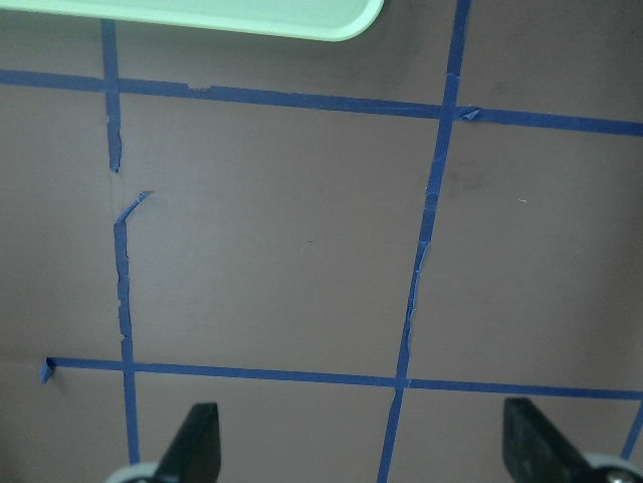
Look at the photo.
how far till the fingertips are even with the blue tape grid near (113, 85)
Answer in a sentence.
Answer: The remaining forward travel before the fingers are even with the blue tape grid near (113, 85) is 7.4 inches.
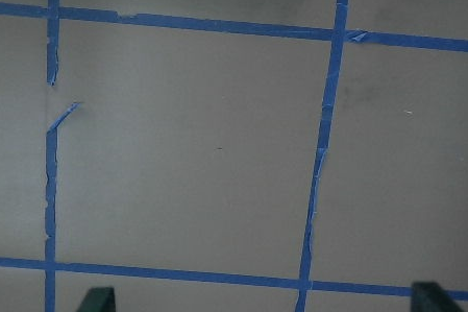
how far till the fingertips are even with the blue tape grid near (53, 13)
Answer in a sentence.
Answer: The remaining forward travel before the fingers are even with the blue tape grid near (53, 13) is 10.3 inches.
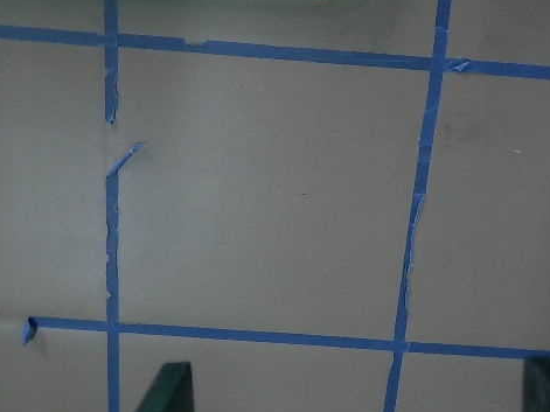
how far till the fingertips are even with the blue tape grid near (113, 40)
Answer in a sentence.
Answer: The remaining forward travel before the fingers are even with the blue tape grid near (113, 40) is 10.0 inches.
